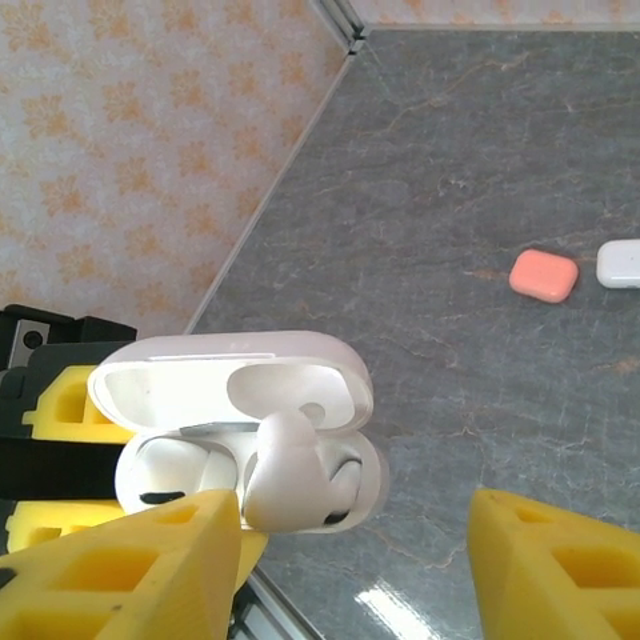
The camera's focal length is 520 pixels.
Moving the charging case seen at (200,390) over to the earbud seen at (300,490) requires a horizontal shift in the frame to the right.
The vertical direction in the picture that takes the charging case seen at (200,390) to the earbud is down.
